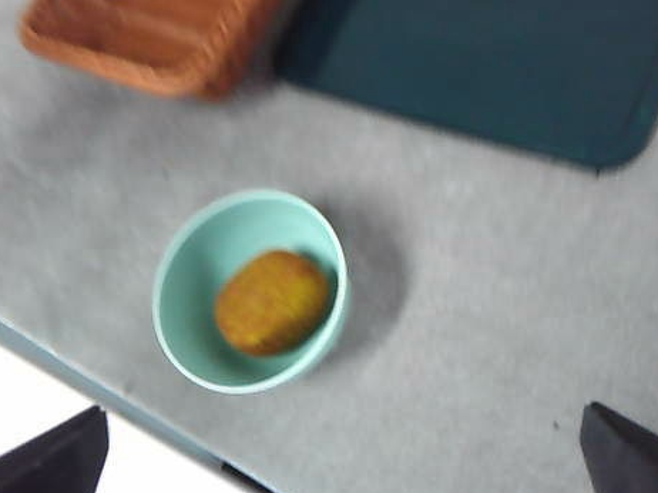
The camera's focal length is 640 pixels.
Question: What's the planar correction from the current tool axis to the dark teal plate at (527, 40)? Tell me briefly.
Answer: Roughly 11.8 cm right and 6.0 cm up.

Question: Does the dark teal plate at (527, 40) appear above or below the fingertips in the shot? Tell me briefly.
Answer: In the shot, the dark teal plate at (527, 40) is above the fingertips.

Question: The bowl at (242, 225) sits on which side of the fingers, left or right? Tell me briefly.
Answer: Left, I think.

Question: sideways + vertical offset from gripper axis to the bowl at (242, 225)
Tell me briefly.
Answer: Move 6.5 cm left and 4.8 cm down.

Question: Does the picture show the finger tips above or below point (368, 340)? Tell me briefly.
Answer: In the picture, the finger tips are below point (368, 340).

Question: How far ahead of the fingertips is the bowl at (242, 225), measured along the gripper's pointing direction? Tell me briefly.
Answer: The bowl at (242, 225) is 28.5 cm ahead.

